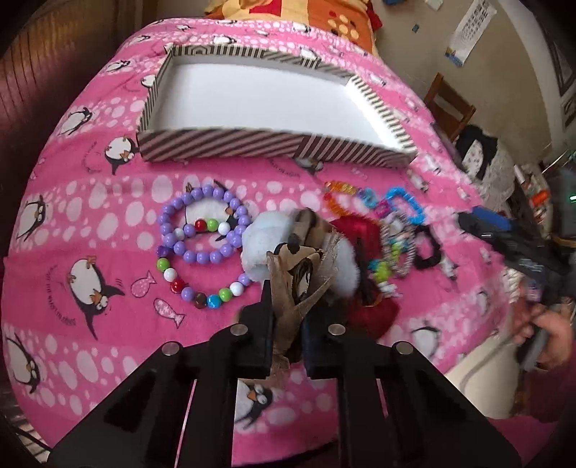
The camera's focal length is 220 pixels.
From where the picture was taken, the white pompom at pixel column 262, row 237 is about 13.0 cm away.
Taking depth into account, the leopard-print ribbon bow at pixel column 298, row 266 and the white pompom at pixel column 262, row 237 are 3.6 cm apart.
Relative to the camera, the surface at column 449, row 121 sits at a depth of 88.8 cm.
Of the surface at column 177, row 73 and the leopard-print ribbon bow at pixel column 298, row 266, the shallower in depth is the leopard-print ribbon bow at pixel column 298, row 266.
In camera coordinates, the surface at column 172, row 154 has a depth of 16.7 cm.
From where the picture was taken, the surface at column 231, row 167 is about 19.1 cm away.
